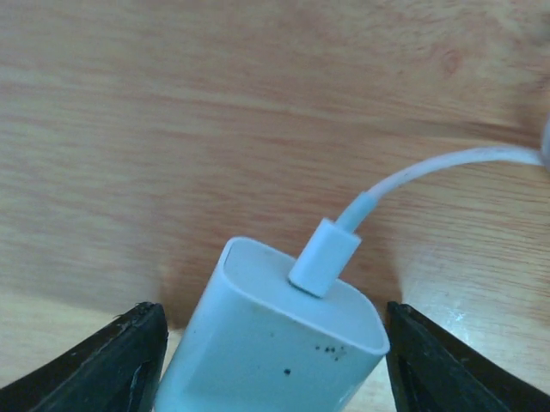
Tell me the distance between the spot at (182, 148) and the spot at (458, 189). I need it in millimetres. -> 71 mm
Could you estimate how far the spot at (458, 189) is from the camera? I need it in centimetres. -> 8.5 cm
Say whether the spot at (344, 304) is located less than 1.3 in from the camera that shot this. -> no
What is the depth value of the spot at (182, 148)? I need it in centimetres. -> 8.6 cm
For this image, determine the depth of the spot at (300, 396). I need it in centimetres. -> 7.1 cm
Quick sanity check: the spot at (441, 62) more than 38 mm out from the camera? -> yes
